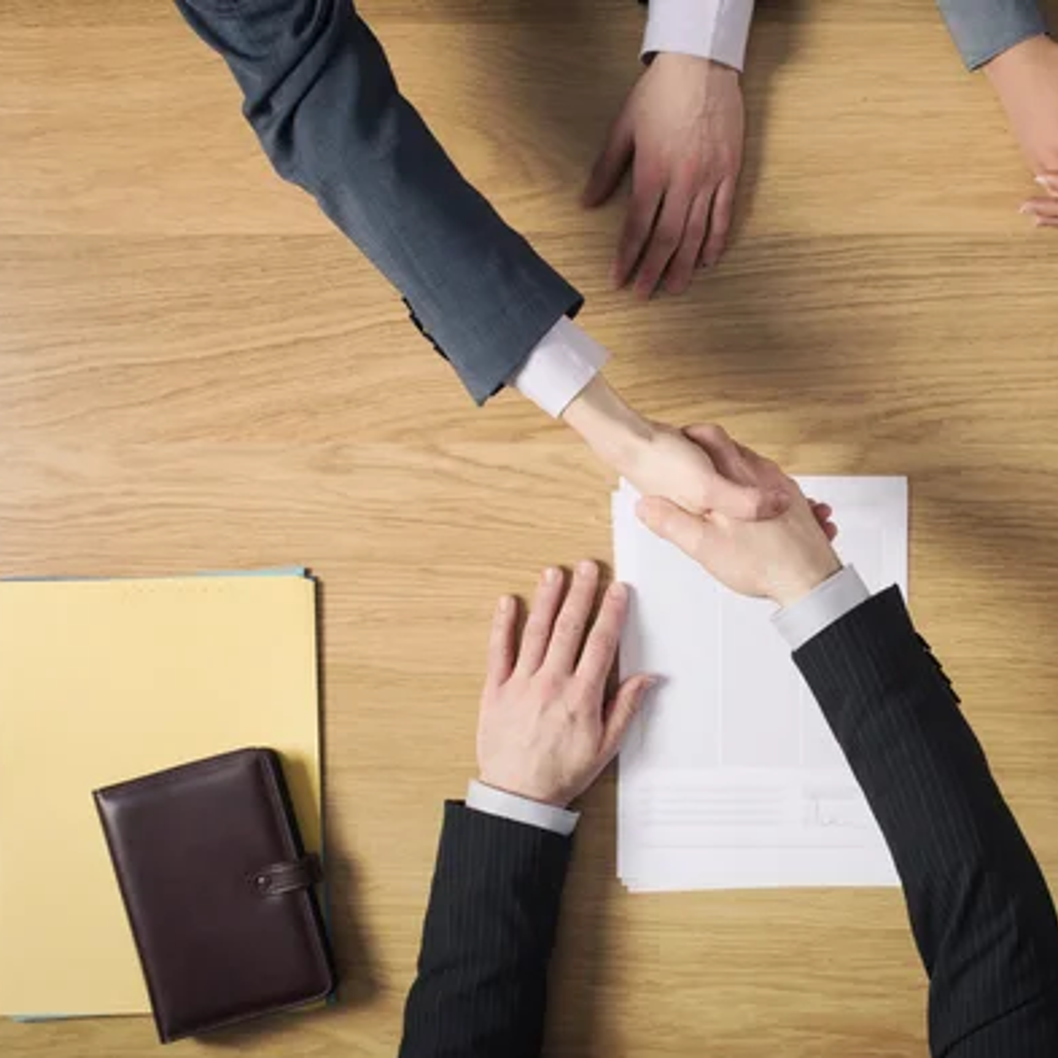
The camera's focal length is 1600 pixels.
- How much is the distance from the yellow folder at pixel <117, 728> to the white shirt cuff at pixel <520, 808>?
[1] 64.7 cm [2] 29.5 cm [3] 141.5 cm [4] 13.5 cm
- [2] 29.5 cm
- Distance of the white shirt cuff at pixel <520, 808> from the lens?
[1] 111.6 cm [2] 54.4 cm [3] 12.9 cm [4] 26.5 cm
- [1] 111.6 cm
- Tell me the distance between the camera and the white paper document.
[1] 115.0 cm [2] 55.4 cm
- [1] 115.0 cm
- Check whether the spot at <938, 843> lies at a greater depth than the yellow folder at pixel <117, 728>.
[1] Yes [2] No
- [2] No
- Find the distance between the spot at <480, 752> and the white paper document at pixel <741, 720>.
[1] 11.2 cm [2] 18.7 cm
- [2] 18.7 cm
